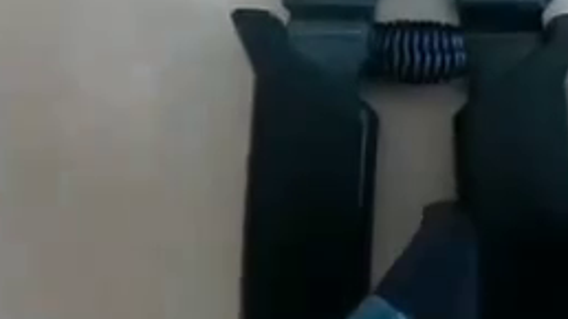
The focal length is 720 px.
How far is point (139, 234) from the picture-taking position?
104 mm

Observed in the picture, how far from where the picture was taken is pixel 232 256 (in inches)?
4.04

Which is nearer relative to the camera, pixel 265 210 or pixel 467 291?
pixel 467 291

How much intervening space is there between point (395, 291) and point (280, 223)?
27mm

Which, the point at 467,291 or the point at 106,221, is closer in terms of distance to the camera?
the point at 467,291

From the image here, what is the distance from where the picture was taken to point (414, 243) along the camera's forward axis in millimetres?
90

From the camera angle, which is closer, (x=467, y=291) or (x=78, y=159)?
(x=467, y=291)

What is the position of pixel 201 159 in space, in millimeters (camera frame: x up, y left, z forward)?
(0, 10, 102)

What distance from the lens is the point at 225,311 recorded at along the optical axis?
103mm

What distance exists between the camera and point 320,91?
0.10 metres

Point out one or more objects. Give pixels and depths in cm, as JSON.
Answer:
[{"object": "black-handled pliers", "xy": [403, 130], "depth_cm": 10.0}]

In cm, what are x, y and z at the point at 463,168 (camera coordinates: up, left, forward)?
(-0.1, -2.5, 9.6)

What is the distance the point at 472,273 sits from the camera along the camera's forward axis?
0.08m

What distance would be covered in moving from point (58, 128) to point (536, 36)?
0.07m

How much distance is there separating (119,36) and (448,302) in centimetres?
5.7

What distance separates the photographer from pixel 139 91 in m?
0.10

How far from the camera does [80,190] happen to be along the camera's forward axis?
0.10 meters

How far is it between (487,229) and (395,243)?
14 mm
